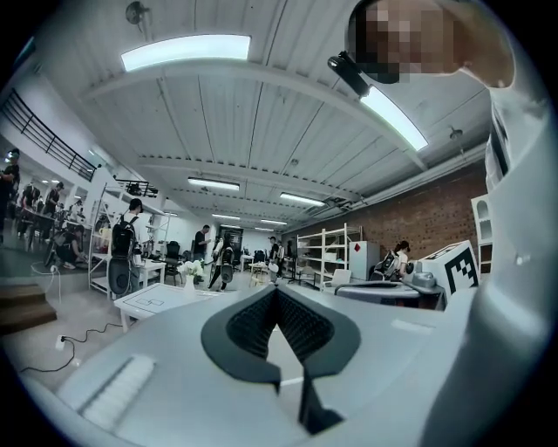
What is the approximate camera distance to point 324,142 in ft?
6.229

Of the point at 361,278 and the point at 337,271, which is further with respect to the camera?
the point at 337,271

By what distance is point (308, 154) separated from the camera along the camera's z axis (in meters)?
2.243

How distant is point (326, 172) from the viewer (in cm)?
270.6

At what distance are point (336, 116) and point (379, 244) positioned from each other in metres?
3.017

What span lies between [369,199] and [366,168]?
87.9 cm

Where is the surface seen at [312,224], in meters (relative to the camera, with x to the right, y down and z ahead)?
(1.792, 0.221, 6.056)

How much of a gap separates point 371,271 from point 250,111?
3.790 meters

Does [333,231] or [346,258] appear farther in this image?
[333,231]

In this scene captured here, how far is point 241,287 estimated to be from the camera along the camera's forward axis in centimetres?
377.3

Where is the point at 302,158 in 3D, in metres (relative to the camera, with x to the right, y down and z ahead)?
(0.527, -1.188, 2.357)

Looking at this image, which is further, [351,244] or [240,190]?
[240,190]

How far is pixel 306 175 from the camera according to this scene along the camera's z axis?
291.1 centimetres

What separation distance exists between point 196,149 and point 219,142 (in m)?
0.570

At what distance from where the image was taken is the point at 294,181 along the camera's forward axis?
2999mm

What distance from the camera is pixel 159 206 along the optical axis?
3426 mm

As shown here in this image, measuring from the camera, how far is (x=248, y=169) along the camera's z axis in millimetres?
2755
